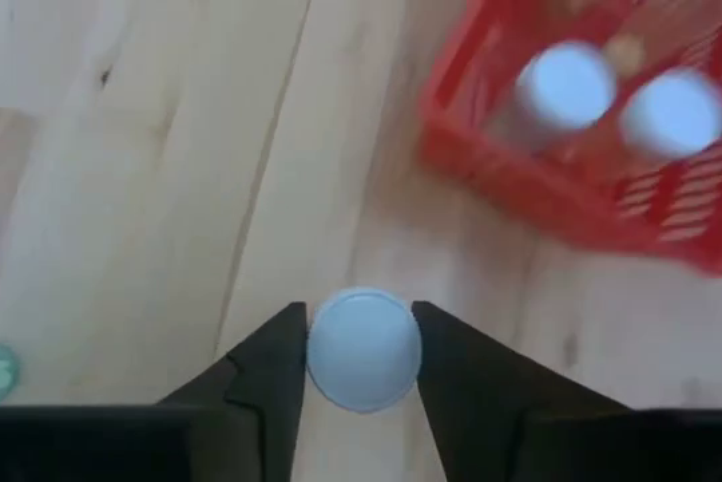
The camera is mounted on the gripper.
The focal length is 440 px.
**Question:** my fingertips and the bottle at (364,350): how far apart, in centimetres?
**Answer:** 1.6 cm

